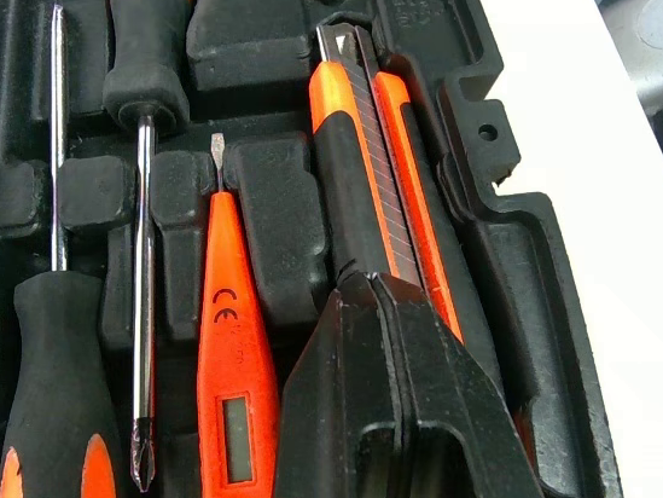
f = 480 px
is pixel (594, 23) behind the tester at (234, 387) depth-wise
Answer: Yes.
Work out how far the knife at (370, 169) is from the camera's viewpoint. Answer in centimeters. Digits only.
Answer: 11.9
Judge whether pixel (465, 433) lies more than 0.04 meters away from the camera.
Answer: Yes.
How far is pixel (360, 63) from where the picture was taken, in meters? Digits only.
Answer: 0.138
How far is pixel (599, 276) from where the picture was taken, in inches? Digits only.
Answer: 5.4
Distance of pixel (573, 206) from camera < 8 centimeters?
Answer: No.
